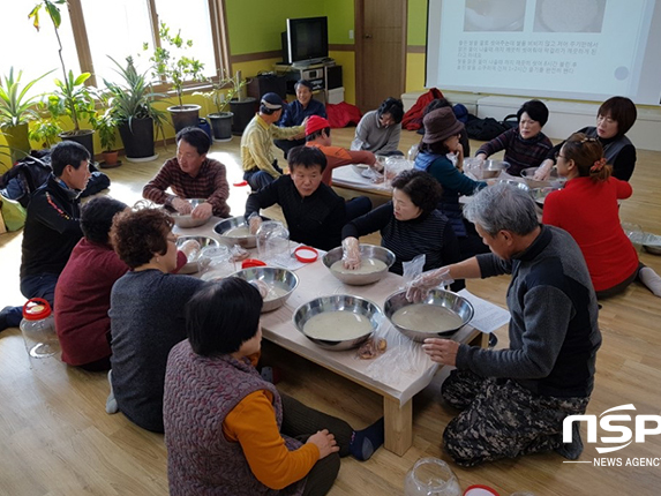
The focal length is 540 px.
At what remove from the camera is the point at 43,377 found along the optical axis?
2.45 m

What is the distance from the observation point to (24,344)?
2.71 meters

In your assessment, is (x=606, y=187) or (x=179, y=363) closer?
(x=179, y=363)

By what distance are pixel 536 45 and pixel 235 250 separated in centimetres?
555

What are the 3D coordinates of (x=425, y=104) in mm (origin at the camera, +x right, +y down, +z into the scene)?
(1230, -1867, 6973)

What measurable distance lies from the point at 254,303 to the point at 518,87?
6.35m

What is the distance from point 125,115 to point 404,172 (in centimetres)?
457

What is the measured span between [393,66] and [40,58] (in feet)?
15.0

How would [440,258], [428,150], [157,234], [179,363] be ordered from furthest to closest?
[428,150], [440,258], [157,234], [179,363]

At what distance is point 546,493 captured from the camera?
178 centimetres

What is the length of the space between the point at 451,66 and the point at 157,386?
21.2 feet

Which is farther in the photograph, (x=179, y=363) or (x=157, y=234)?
(x=157, y=234)

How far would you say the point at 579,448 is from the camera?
74.9 inches

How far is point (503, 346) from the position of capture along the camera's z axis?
2.58 meters

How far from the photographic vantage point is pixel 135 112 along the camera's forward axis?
6027mm

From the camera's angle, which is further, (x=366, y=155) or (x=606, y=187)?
(x=366, y=155)

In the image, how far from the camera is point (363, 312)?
2025mm

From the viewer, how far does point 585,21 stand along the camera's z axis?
6.07 metres

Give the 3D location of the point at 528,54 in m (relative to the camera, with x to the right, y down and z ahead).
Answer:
(2.43, -2.36, 6.56)

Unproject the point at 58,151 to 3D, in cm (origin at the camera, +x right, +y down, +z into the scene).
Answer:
(-138, -49, 273)

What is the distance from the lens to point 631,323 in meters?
2.74

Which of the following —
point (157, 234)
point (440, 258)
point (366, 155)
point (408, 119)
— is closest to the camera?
point (157, 234)

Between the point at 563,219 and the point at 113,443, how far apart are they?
2.28m
